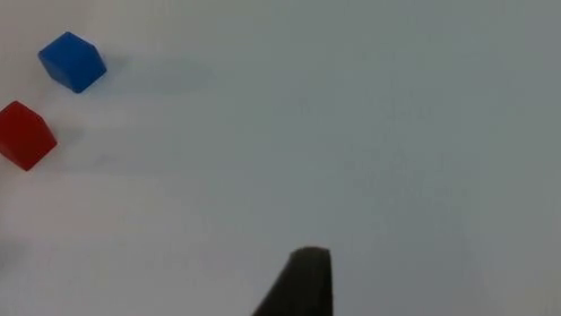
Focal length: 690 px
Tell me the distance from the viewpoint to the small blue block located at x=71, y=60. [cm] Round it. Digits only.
50
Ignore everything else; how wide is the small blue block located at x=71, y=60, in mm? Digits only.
38
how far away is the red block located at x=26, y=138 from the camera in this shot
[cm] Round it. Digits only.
46
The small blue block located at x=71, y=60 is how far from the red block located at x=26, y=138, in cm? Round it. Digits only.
7
